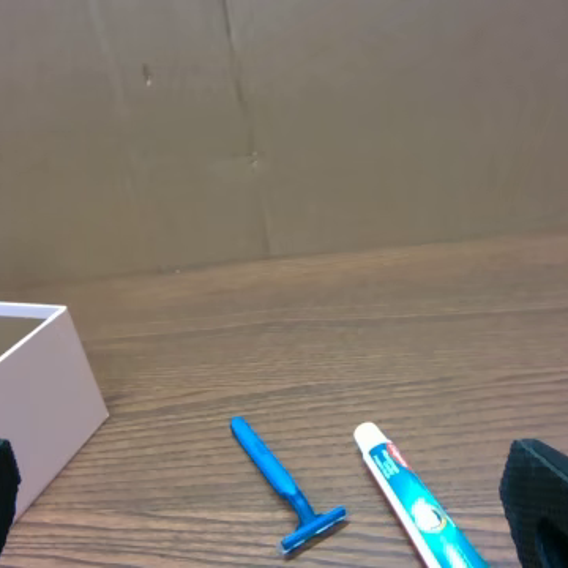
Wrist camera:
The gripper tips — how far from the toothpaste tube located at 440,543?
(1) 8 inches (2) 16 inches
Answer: (1) 8 inches
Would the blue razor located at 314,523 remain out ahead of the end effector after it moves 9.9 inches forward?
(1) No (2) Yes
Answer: (1) No
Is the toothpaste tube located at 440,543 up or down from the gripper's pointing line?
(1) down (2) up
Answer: (1) down
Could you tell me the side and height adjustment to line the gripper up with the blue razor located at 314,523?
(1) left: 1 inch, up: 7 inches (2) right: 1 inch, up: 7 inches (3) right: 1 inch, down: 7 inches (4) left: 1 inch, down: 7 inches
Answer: (3) right: 1 inch, down: 7 inches
